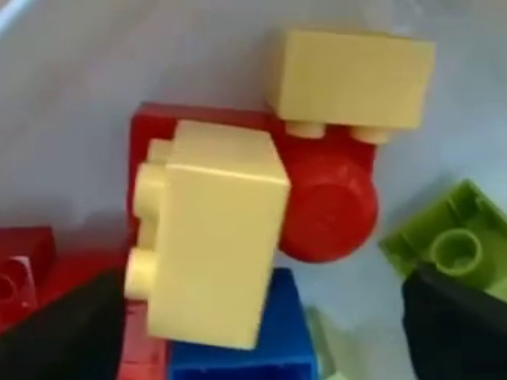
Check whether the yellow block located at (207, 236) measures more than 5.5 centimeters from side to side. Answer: no
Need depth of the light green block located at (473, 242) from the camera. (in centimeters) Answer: 13.3
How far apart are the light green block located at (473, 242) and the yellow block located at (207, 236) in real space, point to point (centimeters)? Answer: 8.2
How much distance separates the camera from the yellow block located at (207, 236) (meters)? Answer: 0.090
